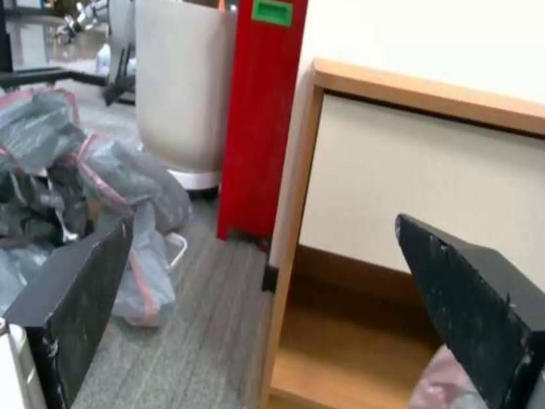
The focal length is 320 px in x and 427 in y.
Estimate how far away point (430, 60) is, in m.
0.605
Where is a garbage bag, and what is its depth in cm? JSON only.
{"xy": [121, 174], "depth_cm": 72.8}
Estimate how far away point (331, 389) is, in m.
0.518
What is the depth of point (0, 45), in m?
1.477
